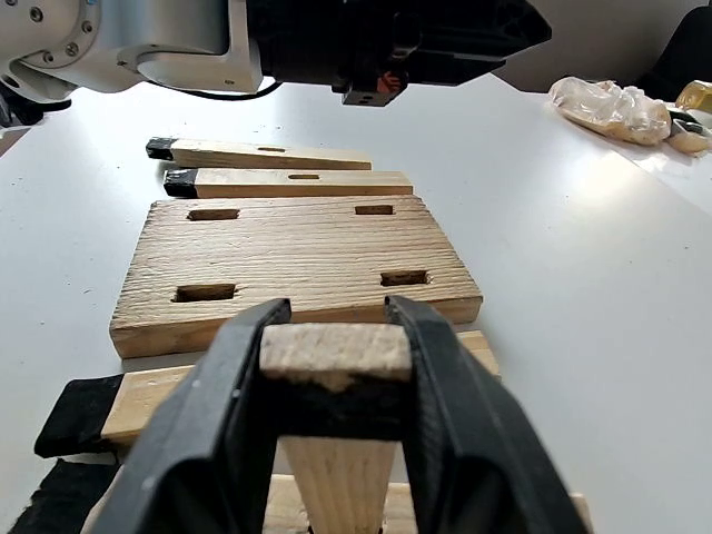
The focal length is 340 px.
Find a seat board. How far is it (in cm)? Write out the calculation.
Position in the image: (299, 260)
Edge pixels: (125, 282), (453, 247)
Size in pixels = sqrt((453 - 125)^2 + (282 - 247)^2) = 330 px
Actual size: about 22.4 cm
Depth = focal length * actual size / size in pixels = 340 * 22.4 / 330 = 23.1 cm
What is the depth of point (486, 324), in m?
0.243
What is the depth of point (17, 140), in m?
0.375
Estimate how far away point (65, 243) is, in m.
0.264
